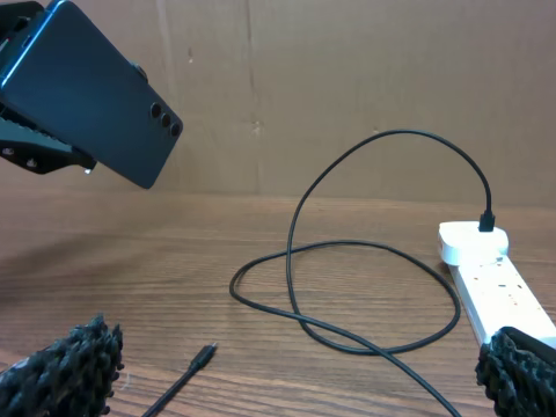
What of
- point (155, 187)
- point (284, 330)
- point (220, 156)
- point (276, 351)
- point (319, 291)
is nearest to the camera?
point (276, 351)

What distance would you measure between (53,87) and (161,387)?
233 mm

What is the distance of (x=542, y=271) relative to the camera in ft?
1.316

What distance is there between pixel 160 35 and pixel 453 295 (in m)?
0.552

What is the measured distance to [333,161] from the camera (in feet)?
1.988

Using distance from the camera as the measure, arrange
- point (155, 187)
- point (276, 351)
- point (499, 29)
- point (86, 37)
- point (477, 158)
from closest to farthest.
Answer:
point (86, 37) < point (276, 351) < point (499, 29) < point (477, 158) < point (155, 187)

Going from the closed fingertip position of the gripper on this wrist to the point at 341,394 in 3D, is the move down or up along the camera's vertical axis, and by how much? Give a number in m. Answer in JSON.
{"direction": "down", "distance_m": 0.110}

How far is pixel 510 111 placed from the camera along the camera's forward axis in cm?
51.3

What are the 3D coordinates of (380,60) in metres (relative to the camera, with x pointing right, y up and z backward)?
(0.148, 0.213, -0.529)

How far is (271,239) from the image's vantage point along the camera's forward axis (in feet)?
1.686

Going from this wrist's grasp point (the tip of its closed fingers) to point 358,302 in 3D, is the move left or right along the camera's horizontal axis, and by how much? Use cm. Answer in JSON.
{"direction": "right", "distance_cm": 7.5}

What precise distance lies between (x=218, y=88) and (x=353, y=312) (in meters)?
0.411

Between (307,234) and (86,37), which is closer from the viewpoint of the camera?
(86,37)

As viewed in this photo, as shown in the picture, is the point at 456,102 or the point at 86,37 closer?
the point at 86,37

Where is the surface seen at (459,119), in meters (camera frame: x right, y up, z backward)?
(0.269, 0.131, -0.534)

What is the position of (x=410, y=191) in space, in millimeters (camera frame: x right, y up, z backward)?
(216, 27, -595)

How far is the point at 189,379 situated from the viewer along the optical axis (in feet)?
1.031

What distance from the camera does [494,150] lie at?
0.538 metres

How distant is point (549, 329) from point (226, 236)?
382 millimetres

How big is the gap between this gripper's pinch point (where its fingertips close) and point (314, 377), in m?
0.235

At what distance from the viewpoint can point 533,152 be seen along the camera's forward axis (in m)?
0.526

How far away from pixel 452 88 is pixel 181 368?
494mm

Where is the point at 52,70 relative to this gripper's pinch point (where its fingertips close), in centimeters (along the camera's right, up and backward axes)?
(-14.4, 11.8, -14.4)

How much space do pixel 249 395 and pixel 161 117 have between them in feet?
0.781

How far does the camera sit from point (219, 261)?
0.472 metres

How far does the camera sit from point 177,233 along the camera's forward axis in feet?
1.794

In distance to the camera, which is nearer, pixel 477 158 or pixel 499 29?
pixel 499 29
